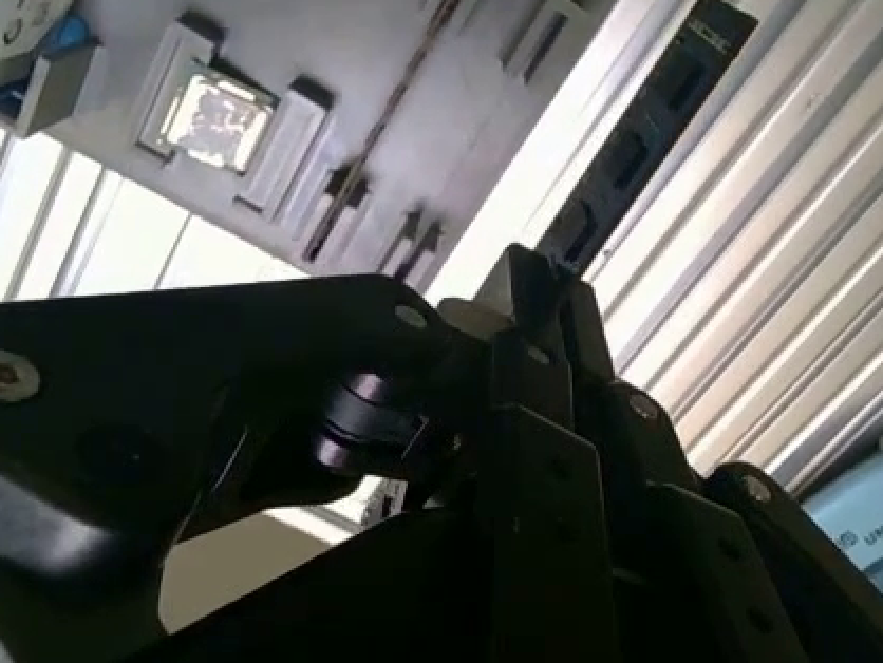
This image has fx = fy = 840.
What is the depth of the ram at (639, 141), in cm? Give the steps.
Actual size ≈ 5.2 cm
Endpoints: (561, 260), (730, 7)
Size in pixels = √((730 − 561)² + (260 − 7)²) = 304 px
Distance = focal length × actual size ÷ size in pixels = 840 × 5.2 ÷ 304 = 14.4 cm
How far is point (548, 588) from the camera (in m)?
0.073
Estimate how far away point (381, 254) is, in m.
0.360
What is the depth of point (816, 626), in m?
0.099
